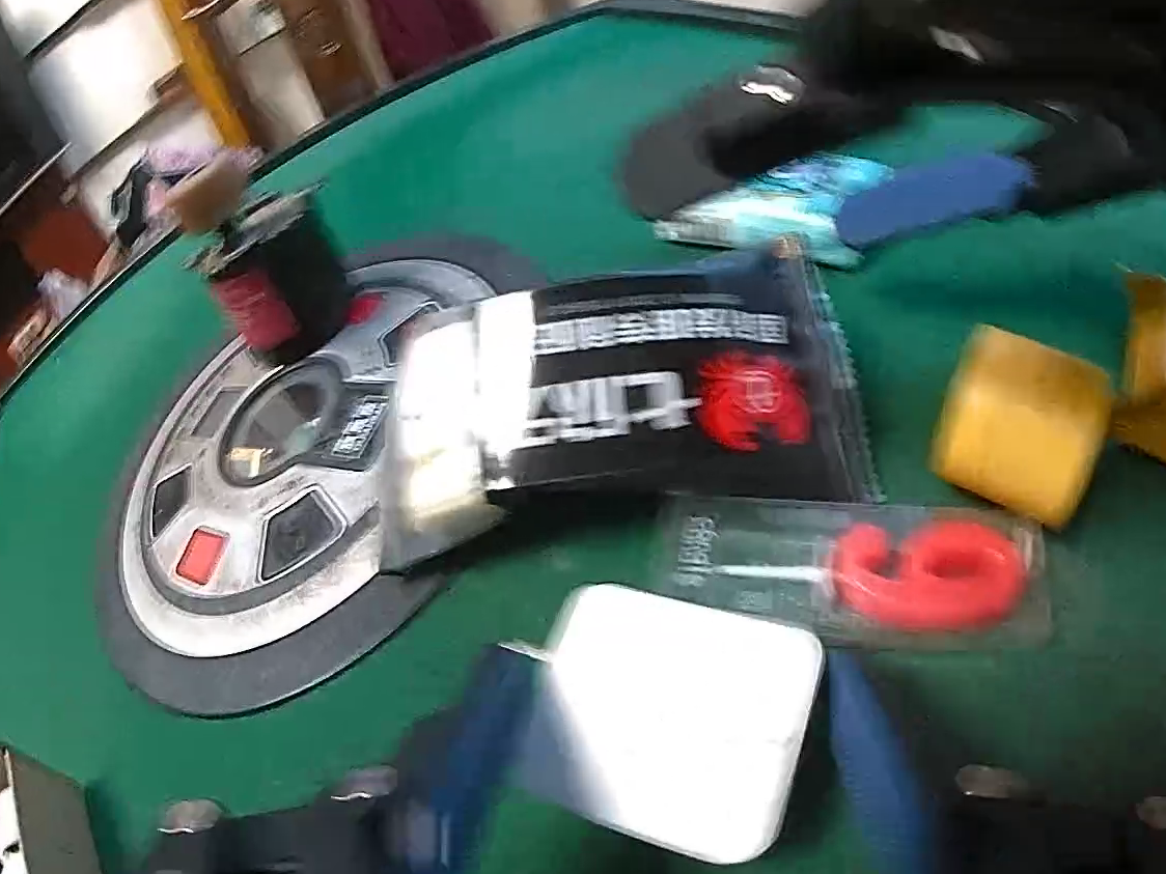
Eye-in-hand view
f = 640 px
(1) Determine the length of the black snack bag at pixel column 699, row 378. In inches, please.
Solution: It measures roughly 3.5 inches.
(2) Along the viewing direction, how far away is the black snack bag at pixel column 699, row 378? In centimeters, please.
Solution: Close to 14.3 centimeters.
